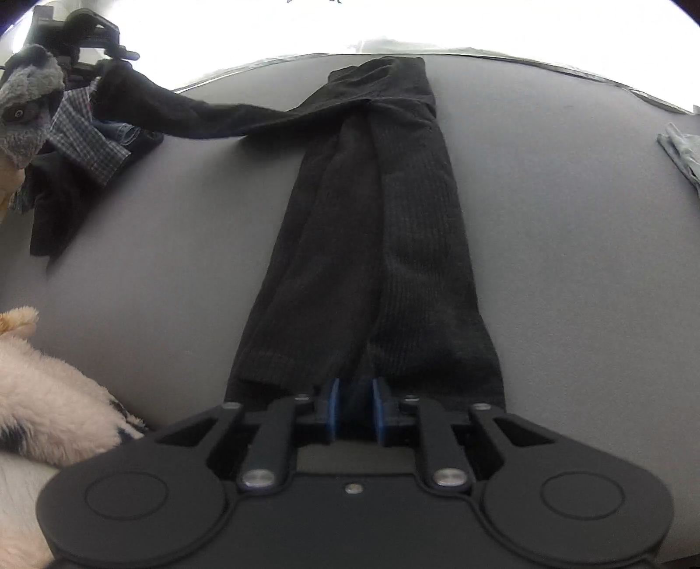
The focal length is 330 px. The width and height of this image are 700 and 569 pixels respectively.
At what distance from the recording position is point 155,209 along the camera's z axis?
0.36 m

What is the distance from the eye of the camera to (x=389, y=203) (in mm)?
226

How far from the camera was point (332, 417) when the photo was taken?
94 mm

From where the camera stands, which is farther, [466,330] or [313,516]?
[466,330]

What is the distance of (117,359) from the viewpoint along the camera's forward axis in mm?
251

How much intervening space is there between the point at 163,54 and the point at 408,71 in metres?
0.69

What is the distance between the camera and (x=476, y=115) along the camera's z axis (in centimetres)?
35.4

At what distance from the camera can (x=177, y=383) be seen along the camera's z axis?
23.0 cm

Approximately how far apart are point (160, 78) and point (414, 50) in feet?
2.24

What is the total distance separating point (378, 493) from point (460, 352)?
0.410 feet

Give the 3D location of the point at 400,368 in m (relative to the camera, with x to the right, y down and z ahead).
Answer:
(0.022, 0.034, 0.165)

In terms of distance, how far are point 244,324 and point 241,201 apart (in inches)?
6.03

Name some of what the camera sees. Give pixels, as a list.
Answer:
- grey garment [683, 153]
- plush toy [48, 394]
- black knit sweater [376, 245]

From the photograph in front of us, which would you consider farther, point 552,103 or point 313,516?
point 552,103

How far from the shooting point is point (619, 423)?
0.16m

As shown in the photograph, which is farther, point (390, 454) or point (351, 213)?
point (351, 213)

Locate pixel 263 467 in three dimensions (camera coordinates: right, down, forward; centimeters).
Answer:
(-1.9, 3.4, 5.9)

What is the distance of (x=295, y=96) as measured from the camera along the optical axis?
1.487ft
